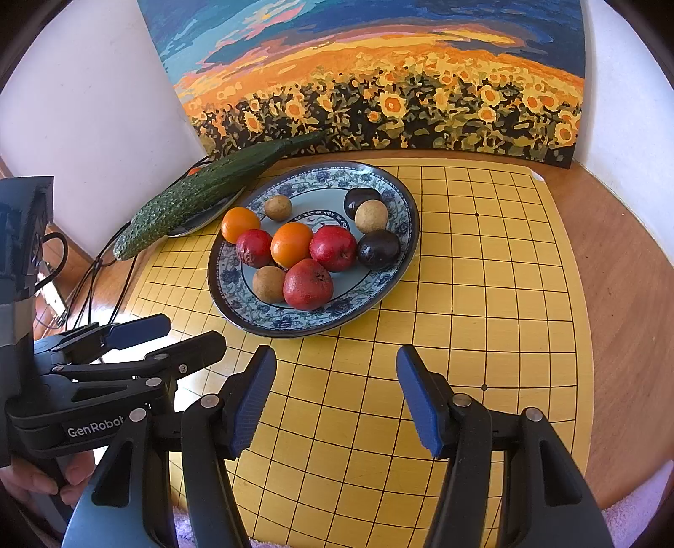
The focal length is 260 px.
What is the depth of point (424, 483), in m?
0.105
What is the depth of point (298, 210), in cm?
23.0
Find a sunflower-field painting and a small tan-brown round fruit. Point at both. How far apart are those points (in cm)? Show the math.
Sunflower-field painting: at (453, 75), depth ≈ 17.0 cm
Small tan-brown round fruit: at (373, 213), depth ≈ 16.7 cm
Gap in the image plane ≈ 17.6 cm
Depth gap = 17.0 - 16.7 = 0.3 cm
Total distance = sqrt(gap in the image plane^2 + depth gap^2) = sqrt(17.6^2 + 0.3^2) = 17.6 cm
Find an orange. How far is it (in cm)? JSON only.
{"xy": [239, 219], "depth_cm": 20.1}
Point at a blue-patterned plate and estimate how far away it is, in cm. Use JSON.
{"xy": [316, 189], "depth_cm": 23.8}
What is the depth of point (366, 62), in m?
0.183
